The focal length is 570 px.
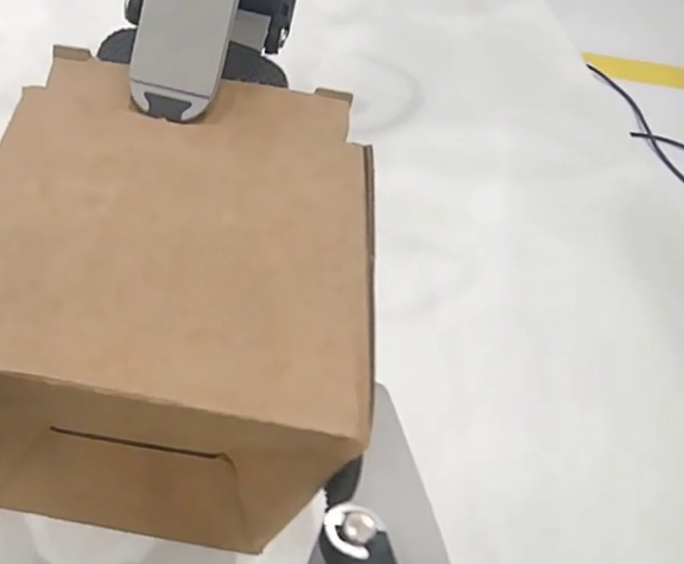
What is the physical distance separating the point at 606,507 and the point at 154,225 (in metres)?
0.174

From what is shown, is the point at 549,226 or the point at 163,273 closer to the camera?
the point at 163,273

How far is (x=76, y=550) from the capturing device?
0.133 meters

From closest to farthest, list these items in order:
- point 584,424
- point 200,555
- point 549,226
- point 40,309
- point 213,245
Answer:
1. point 40,309
2. point 213,245
3. point 200,555
4. point 584,424
5. point 549,226

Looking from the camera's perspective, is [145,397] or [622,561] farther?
[622,561]

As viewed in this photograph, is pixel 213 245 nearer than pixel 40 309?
No

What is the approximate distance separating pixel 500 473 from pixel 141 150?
151 millimetres

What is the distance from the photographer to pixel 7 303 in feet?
0.293

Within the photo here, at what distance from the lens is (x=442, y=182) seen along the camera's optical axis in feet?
0.952

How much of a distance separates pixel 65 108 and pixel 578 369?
0.201m

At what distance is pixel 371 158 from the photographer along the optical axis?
0.147 m

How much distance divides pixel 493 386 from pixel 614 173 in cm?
16.1

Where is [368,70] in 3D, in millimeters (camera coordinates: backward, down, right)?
(-332, -108, 11)

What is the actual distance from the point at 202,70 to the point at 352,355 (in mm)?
74

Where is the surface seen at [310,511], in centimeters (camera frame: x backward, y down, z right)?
(-16.6, 6.7, -0.7)

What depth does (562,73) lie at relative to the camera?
388mm

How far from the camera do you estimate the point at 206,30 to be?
0.133 meters

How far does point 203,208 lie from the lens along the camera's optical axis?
4.64 inches

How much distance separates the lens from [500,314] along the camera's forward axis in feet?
0.810

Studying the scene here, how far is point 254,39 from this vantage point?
0.184 m

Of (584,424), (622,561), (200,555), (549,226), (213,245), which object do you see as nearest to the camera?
(213,245)

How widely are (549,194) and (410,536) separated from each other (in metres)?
0.240

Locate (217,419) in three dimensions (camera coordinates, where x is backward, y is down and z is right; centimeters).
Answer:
(-9.6, 2.3, -2.0)
